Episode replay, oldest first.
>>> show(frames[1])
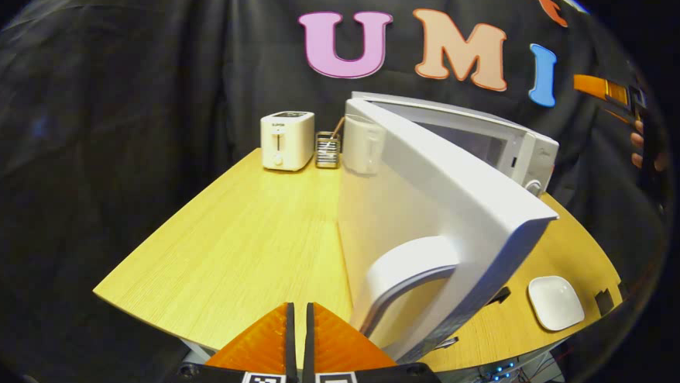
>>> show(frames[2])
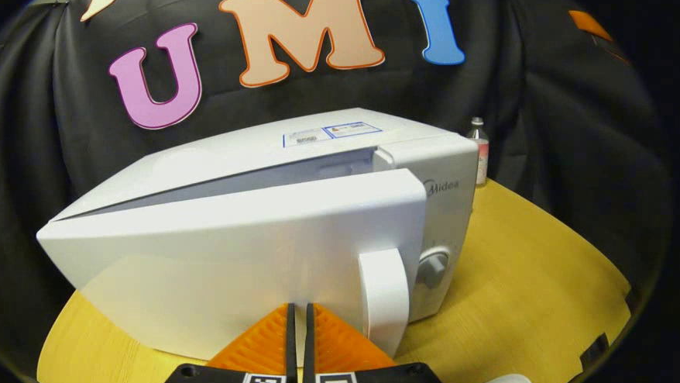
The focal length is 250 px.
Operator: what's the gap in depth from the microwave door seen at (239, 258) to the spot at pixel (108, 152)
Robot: 353 millimetres
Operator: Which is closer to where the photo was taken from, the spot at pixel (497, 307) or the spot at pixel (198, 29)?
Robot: the spot at pixel (497, 307)
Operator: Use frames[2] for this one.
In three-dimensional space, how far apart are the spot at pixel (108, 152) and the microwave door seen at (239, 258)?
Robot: 720 millimetres
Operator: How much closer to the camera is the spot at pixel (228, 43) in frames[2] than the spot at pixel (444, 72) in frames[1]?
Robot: 249 millimetres
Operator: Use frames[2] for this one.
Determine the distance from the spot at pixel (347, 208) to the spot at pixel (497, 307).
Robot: 301 millimetres
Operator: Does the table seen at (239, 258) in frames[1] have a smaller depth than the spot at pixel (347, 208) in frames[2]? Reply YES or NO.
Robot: NO
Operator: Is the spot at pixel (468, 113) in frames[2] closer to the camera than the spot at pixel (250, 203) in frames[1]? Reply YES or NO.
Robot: NO
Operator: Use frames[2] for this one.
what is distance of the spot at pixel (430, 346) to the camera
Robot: 218 millimetres
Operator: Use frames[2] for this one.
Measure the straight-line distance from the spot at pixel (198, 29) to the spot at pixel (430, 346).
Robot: 789 millimetres
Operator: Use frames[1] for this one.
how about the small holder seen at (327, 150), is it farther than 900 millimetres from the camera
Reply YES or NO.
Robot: NO
